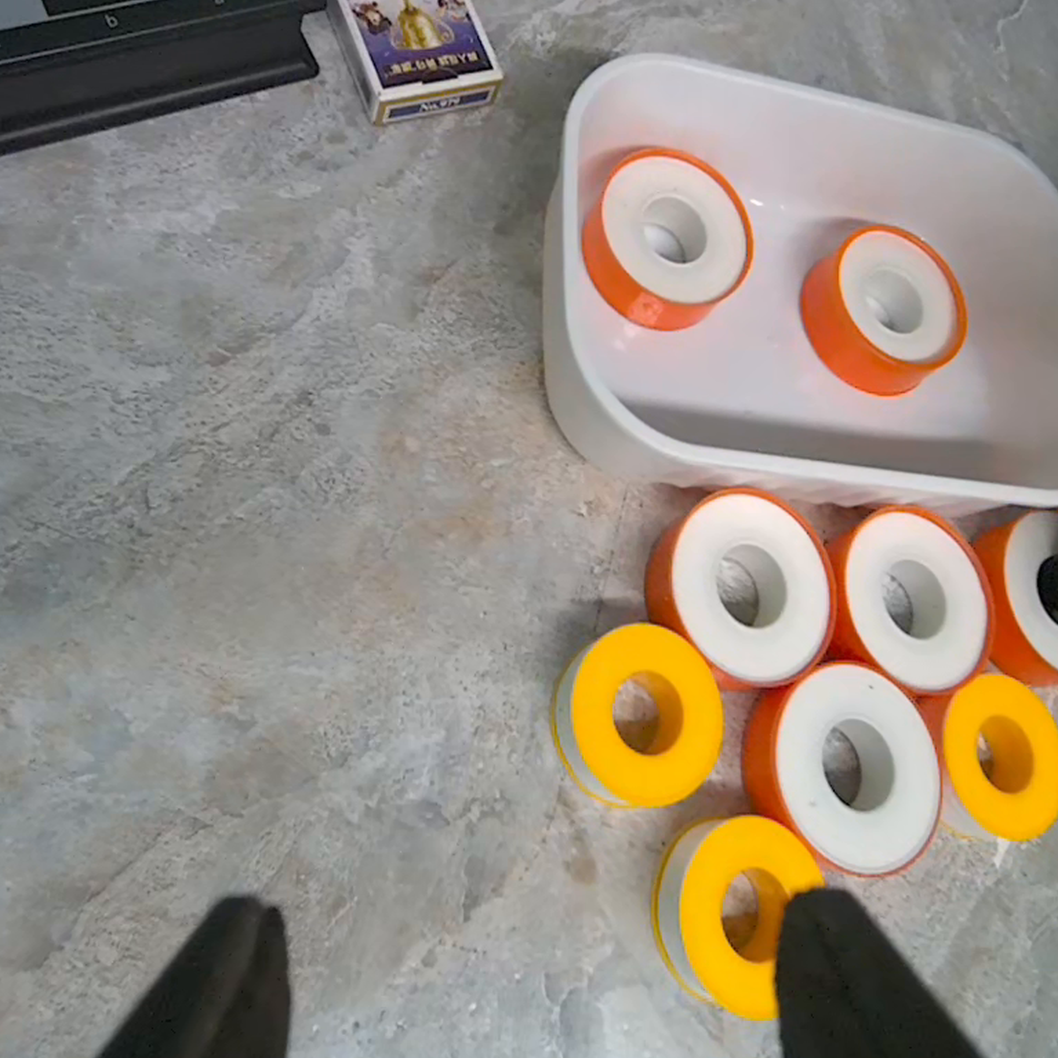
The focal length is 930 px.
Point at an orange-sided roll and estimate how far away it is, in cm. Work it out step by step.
Pixel: (877, 294)
Endpoints: (822, 361), (944, 262)
Size in the image = sqrt((944 - 822)^2 + (361 - 262)^2) = 157 px
Physical size: about 7.6 cm
Distance from the camera = focal length * physical size / size in the image = 930 * 7.6 / 157 = 45.0 cm
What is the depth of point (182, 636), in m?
0.31
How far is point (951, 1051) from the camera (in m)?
0.07
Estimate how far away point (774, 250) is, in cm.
44.3
